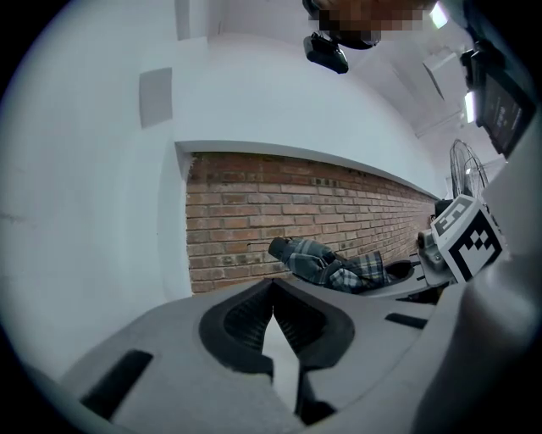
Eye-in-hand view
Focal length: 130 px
Judging by depth only, is the umbrella at (334, 263) nearer to the viewer than pixel (340, 129)? True or false? true
Say which is more distant from the camera: pixel (351, 168) or pixel (222, 273). pixel (351, 168)
Please compute the straight-line distance between pixel (222, 273) and the umbrella at (334, 263). 0.528m
In this picture, how far from the camera is pixel (329, 272)? 0.179m
